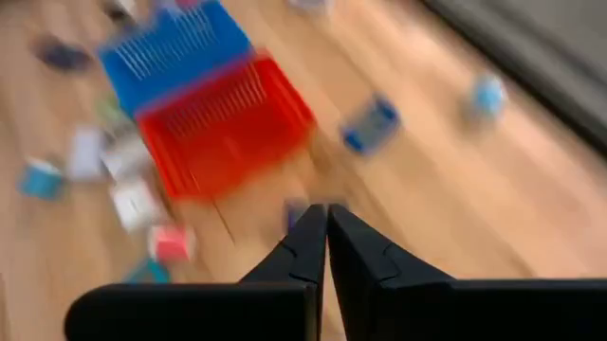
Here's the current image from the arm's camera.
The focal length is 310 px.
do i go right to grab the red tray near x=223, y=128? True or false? false
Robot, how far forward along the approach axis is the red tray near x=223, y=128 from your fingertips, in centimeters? 25.2
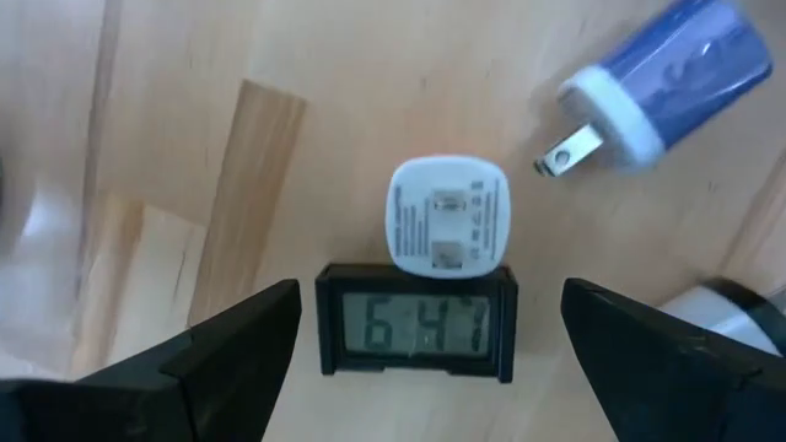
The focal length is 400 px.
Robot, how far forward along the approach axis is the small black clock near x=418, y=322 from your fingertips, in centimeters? 0.9
